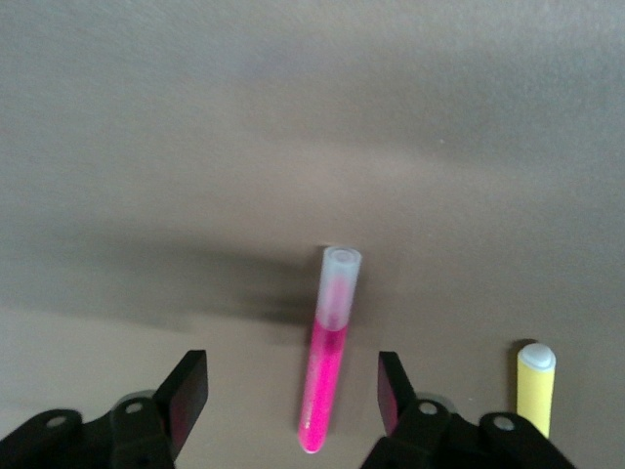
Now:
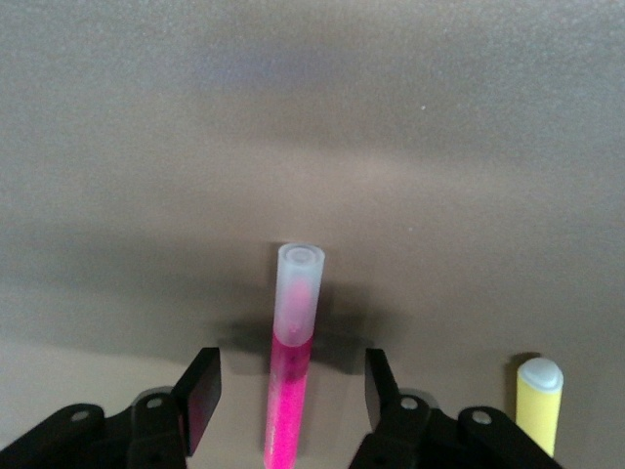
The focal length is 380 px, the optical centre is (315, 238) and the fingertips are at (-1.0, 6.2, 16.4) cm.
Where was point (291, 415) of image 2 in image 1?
[326, 391]
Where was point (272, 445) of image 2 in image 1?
[309, 419]
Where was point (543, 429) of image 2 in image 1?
[540, 404]
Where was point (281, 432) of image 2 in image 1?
[317, 408]
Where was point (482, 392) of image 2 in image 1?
[487, 373]
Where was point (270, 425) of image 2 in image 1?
[306, 400]
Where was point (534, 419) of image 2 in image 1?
[532, 395]
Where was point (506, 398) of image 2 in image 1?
[508, 378]
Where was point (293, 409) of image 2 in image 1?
[328, 386]
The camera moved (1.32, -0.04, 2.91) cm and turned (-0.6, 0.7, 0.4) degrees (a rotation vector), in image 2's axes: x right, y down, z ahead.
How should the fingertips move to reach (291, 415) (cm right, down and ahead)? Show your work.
Same point in image 1: (326, 391)
Lens distortion: small
Corrected for the turn = (326, 391) rotated by (0.6, -0.7, -0.4) degrees = (322, 386)
Shift in x = 322 − 291 = 31 px
Pixels from centre = 322 − 315 = 7 px
Depth = (focal length × move right − pixels from centre × move ahead) ÷ shift = (380 × 1.32 − 7 × 2.91) ÷ 31 = (501.6 − 20.37) ÷ 31 = 481.23 ÷ 31 = 15.5 cm
Right of the camera = (x − centre x) × depth ÷ focal length = (291 − 315) × 15.5 ÷ 380 = -1.0 cm
Down from the camera = (y − centre y) × depth ÷ focal length = (415 − 238) × 15.5 ÷ 380 = 7.2 cm
Offset = (right, down, depth) − fingertips = (-1.0, 7.2, 15.5) − (-1.0, 6.2, 16.4) = (0.0, 1.0, -0.9) cm
Is that point where the fingertips would close? yes
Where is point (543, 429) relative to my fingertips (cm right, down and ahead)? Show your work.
Same point in image 1: (540, 404)
Lens distortion: small
Corrected for the turn = (540, 404) rotated by (0.6, -0.7, -0.4) degrees = (534, 397)
Shift in y = 397 − 429 = -32 px
Pixels from centre = 397 − 238 = 159 px
Depth = (focal length × move down − pixels from centre × move ahead) ÷ shift = (380 × (-0.04) − 159 × 2.91) ÷ (-32) = (-15.2 − 462.69) ÷ (-32) = -477.89 ÷ (-32) = 14.9 cm
Right of the camera ≈ 9.1 cm
Down from the camera ≈ 7.6 cm
Offset = (right, down, depth) − fingertips = (9.1, 7.6, 14.9) − (-1.0, 6.2, 16.4) = (10.1, 1.4, -1.5) cm
Is that point where the fingertips would close? no
